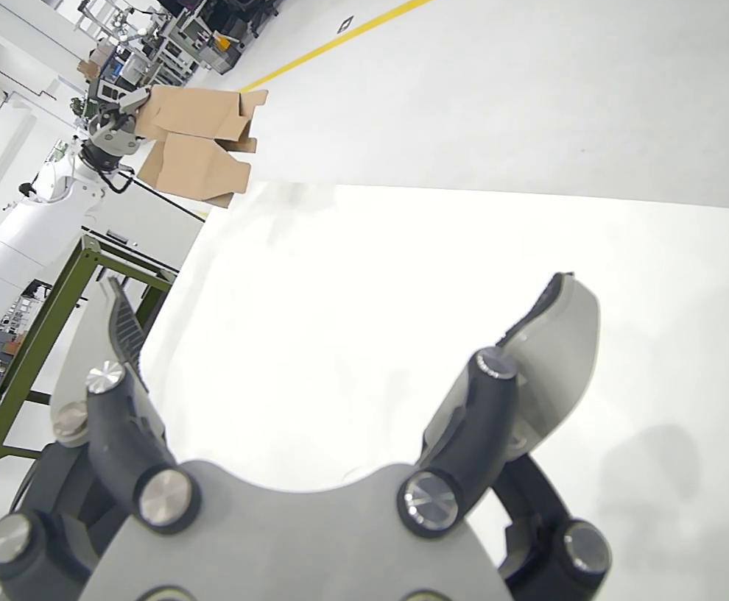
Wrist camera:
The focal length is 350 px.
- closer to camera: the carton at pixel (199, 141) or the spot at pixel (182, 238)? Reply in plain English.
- the carton at pixel (199, 141)
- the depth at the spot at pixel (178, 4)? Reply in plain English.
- About 2.99 m from the camera.
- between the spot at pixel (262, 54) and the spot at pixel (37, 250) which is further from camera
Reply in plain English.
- I think the spot at pixel (262, 54).
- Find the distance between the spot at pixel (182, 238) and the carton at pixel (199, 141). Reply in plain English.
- Around 1.36 m, point to point.
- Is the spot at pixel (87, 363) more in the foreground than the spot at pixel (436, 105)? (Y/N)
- Y.
